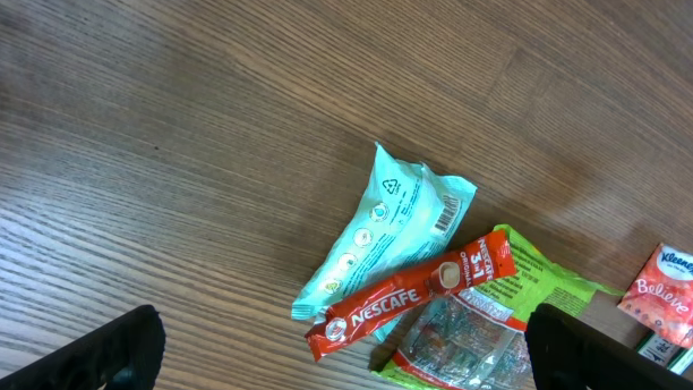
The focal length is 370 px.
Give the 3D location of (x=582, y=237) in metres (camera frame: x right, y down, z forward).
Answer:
(0.202, 0.036, 0.312)

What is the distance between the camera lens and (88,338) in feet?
0.24

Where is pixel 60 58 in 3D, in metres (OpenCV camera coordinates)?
(-0.149, -0.071, 0.190)

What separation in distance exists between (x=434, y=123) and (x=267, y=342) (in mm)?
198

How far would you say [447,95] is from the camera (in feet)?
0.81

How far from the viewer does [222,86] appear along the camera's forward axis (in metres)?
0.21

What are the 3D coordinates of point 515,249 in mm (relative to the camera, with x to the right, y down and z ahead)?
(121, 39, 261)

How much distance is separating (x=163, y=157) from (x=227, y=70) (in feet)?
0.21

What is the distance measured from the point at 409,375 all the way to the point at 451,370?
0.111 feet

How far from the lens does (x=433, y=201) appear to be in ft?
0.76

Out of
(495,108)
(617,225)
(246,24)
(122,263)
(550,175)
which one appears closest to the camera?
(246,24)

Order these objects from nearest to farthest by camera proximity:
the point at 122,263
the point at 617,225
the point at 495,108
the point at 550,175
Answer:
the point at 122,263, the point at 495,108, the point at 550,175, the point at 617,225

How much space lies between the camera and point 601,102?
0.28 m

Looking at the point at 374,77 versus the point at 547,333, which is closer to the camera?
the point at 547,333

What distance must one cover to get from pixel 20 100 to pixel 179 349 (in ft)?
0.59

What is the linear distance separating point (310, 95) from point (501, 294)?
0.649 feet

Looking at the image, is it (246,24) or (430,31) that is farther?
(430,31)

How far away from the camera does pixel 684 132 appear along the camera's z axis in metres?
0.30

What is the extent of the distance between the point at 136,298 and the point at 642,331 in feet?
1.52

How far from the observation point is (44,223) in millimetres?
211

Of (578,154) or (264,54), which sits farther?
(578,154)

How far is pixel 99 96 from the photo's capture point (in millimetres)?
199

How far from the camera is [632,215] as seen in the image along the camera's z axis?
1.047ft
